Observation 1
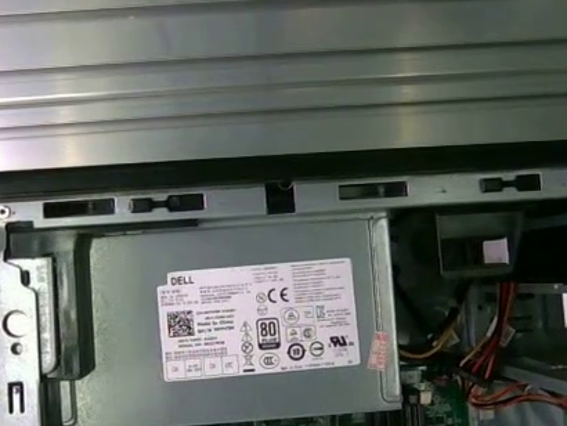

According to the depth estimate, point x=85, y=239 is 20.4 cm from the camera.
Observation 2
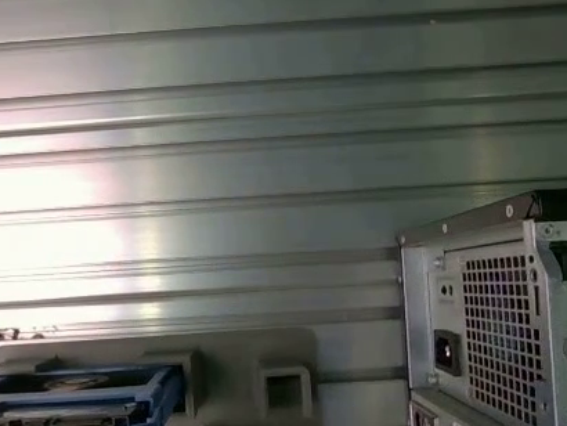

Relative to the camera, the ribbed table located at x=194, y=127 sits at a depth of 37.6 cm.
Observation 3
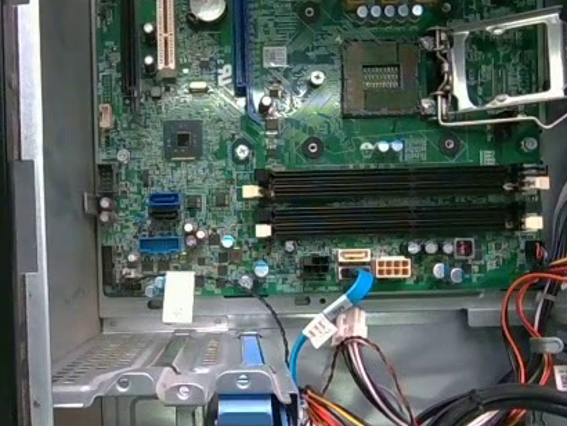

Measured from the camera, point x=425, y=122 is 31.4 cm away.
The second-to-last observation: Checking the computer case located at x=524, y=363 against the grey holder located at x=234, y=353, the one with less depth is the computer case.
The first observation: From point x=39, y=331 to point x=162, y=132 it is 21.4 cm.
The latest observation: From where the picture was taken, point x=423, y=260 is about 30.8 cm away.
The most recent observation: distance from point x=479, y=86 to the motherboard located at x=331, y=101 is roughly 8.1 cm
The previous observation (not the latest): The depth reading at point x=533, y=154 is 39.4 cm.
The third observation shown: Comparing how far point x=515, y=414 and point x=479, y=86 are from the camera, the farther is point x=479, y=86.
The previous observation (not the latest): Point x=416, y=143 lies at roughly 38.8 cm from the camera.
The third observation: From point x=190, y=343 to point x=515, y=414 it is 16.3 cm.
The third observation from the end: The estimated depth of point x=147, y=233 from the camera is 21.0 cm.
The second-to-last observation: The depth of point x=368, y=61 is 39.2 cm.
